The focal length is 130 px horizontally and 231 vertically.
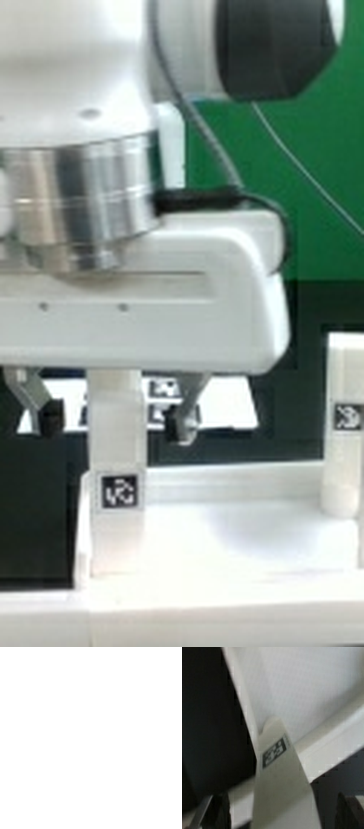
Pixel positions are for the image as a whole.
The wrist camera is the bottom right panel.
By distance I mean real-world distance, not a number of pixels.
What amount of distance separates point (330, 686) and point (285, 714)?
67 mm

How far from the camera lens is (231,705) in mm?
178

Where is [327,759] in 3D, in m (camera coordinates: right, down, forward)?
(0.072, 0.017, 0.172)

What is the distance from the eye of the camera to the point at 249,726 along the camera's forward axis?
6.41 inches

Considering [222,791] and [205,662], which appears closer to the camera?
[205,662]

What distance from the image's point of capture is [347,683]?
0.182 metres

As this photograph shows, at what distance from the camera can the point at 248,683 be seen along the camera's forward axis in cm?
17.3

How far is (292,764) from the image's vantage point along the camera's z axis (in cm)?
9.2

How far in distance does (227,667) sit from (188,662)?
0.050m

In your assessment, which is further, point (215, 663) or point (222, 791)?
point (222, 791)

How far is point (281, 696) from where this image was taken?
17.8cm

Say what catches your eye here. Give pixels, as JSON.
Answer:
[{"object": "post", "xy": [281, 769]}]

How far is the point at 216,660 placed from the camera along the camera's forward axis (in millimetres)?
168

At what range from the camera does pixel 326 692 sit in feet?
0.597

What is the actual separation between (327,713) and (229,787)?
0.157 m

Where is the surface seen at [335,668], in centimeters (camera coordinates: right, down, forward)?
(8.4, -5.3, 17.8)

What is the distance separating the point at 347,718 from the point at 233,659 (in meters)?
0.152

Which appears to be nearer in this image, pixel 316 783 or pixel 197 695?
pixel 197 695
